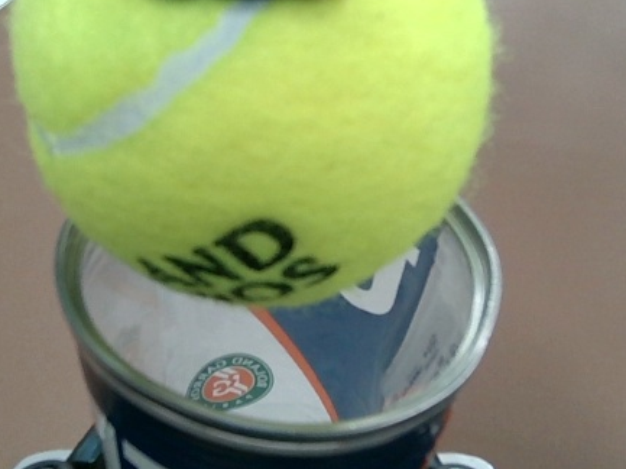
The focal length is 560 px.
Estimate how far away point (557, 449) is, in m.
0.298
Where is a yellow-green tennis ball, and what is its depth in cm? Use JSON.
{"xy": [258, 149], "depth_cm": 6.1}
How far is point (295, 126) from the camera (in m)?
0.060
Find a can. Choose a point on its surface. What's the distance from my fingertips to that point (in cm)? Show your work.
Where the fingertips would meet: at (261, 437), depth ≈ 16.4 cm
Can: at (271, 434), depth ≈ 7.9 cm
Forward = object depth − fingertip depth = 7.9 − 16.4 = -8.5 cm
Right of the fingertips ≈ 0.7 cm
Down from the fingertips ≈ -3.2 cm
Total distance = √(forward² + right² + down²) = √((-8.5)² + 0.7² + (-3.2)²) = 9.1 cm
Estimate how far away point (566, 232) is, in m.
0.439
